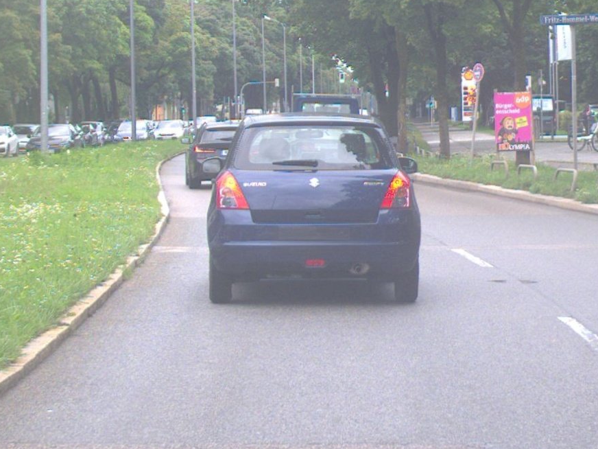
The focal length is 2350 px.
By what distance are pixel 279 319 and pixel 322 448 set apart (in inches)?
250

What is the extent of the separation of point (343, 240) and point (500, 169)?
33085 millimetres

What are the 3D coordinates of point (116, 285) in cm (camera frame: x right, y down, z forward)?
(-145, 49, 1882)

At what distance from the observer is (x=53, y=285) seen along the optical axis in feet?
55.3

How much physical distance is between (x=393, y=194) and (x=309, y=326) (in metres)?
1.35

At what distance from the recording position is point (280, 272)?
17592 mm

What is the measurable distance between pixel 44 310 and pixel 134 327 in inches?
51.7

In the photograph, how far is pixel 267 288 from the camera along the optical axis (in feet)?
58.5

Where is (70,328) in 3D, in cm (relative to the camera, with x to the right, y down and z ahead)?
(-151, 68, 1566)

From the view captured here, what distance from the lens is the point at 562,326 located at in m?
16.9

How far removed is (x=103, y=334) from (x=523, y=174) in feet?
102

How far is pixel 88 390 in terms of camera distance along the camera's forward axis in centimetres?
1310

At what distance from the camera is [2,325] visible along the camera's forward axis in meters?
14.4

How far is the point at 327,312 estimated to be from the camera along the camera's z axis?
1769 centimetres

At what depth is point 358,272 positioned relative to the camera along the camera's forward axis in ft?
57.3

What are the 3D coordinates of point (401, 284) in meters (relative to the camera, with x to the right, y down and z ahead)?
(0.79, 0.46, 18.15)

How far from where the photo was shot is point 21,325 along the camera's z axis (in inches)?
580
